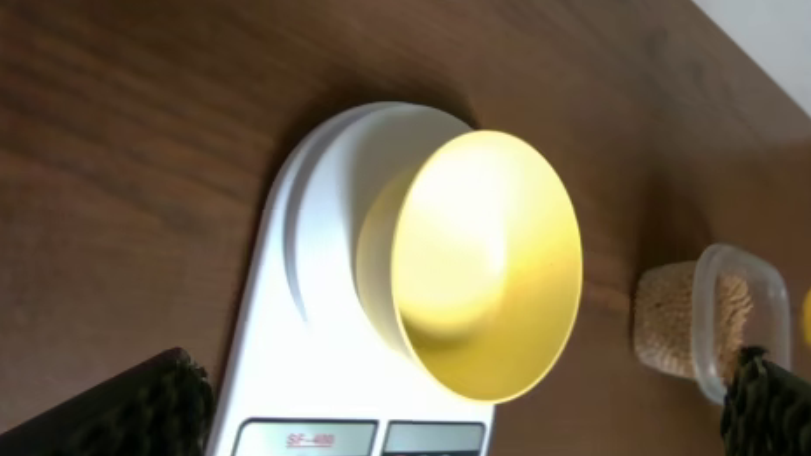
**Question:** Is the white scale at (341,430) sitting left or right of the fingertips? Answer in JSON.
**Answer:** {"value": "left"}

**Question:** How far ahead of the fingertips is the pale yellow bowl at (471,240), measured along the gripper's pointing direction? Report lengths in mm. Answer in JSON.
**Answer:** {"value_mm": 183}

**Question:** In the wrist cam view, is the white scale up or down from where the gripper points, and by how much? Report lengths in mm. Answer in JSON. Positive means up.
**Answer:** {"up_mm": -141}

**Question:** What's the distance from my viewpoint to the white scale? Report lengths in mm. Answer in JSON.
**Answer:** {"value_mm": 259}

